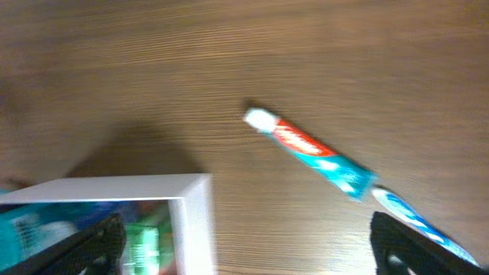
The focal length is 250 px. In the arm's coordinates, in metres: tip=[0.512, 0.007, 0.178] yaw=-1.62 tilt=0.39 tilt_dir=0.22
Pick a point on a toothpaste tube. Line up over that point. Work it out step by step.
Toothpaste tube: at (354, 179)
Spot straight below the gripper: (260, 160)
Offset right in the image: about 0.096 m
Offset up in the image: about -0.015 m
Image right, in the arm's axes = (cos(yaw), sin(yaw)) = (cos(-1.62), sin(-1.62)) = (-0.049, -0.999)
Image up, in the arm's axes = (-sin(yaw), cos(yaw)) = (0.999, -0.049)
Move = offset right * image right + offset up * image up = 0.096 * (-0.049, -0.999) + (-0.015) * (0.999, -0.049) = (-0.020, -0.095) m
New position = tip + move = (0.512, 0.007) + (-0.020, -0.095) = (0.492, -0.088) m
Length of the move = sqrt((-0.020)^2 + (-0.095)^2) = 0.097 m
Lined up to begin with (within 0.02 m)? 0.097 >= 0.02, so no
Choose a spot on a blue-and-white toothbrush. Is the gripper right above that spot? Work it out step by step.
Blue-and-white toothbrush: at (390, 199)
Spot straight below the gripper: (260, 160)
Offset right in the image: about 0.137 m
Offset up in the image: about -0.038 m
Image right, in the arm's axes = (cos(yaw), sin(yaw)) = (cos(-1.62), sin(-1.62)) = (-0.049, -0.999)
Image up, in the arm's axes = (-sin(yaw), cos(yaw)) = (0.999, -0.049)
Move = offset right * image right + offset up * image up = 0.137 * (-0.049, -0.999) + (-0.038) * (0.999, -0.049) = (-0.045, -0.135) m
New position = tip + move = (0.512, 0.007) + (-0.045, -0.135) = (0.467, -0.128) m
Length of the move = sqrt((-0.045)^2 + (-0.135)^2) = 0.142 m
Lined up (within 0.02 m)? 0.142 >= 0.02, so no
